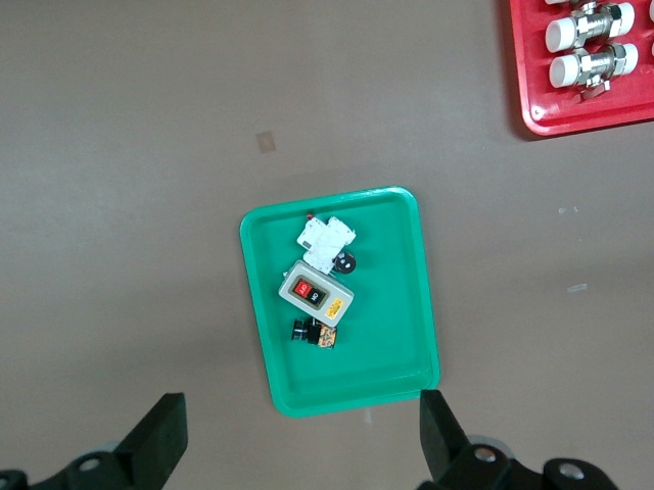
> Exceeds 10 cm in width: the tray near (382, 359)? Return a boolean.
true
